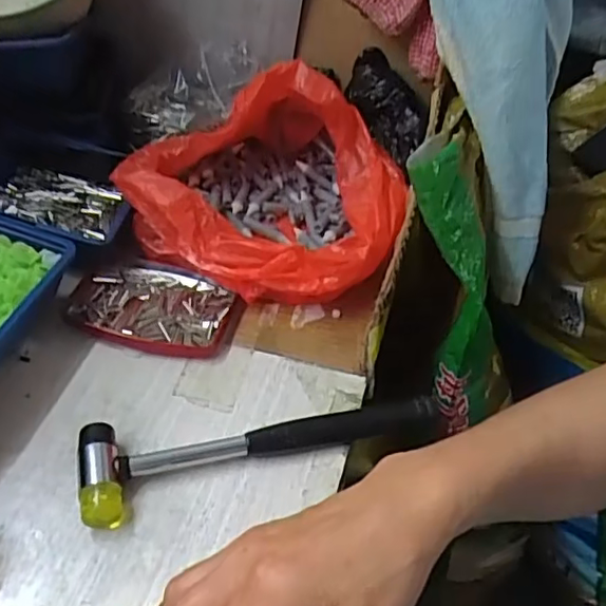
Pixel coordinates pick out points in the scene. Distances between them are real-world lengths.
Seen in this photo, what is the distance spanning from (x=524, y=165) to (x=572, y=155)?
0.21 meters

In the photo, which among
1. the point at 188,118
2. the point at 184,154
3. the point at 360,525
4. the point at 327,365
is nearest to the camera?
the point at 360,525

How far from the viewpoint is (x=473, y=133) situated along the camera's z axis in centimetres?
47.3

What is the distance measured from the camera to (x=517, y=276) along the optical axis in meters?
0.51

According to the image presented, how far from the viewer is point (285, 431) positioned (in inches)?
16.37

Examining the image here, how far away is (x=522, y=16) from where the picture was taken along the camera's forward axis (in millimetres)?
410

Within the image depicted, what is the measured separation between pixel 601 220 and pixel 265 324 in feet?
0.92

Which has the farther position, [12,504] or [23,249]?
[23,249]

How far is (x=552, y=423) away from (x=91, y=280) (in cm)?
36.3

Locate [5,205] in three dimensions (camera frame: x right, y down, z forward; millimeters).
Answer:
(-245, -80, 522)

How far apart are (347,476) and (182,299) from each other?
19.7 cm

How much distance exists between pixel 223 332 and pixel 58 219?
17.2cm

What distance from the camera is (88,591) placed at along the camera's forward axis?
346 mm

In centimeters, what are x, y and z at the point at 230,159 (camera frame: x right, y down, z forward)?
(-7.2, -14.3, 63.3)

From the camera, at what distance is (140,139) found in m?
0.60

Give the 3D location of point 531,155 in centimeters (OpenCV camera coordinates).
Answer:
(16.6, -10.7, 45.9)

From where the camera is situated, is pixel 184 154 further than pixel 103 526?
Yes

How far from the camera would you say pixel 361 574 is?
0.24 meters

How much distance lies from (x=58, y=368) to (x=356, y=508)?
281mm

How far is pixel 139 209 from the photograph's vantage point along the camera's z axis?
1.656 ft

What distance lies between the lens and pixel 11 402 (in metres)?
0.43

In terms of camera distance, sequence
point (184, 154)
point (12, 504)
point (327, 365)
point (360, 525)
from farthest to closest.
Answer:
point (184, 154), point (327, 365), point (12, 504), point (360, 525)

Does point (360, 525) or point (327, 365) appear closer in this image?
point (360, 525)
